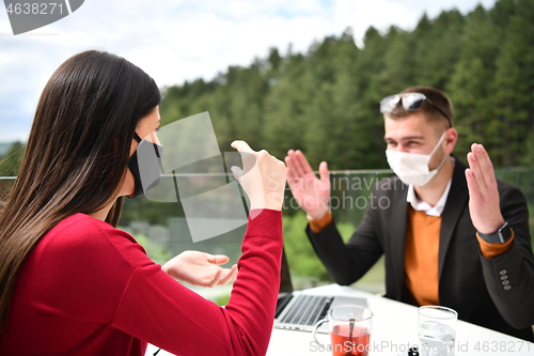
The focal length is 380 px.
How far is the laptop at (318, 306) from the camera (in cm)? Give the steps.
Endpoints: (277, 303), (367, 303)
True size ≈ 30.8 cm
Size in pixels = 367 − 277 = 90 px
Distance = focal length × true size / size in pixels = 380 × 30.8 / 90 = 130.0 cm
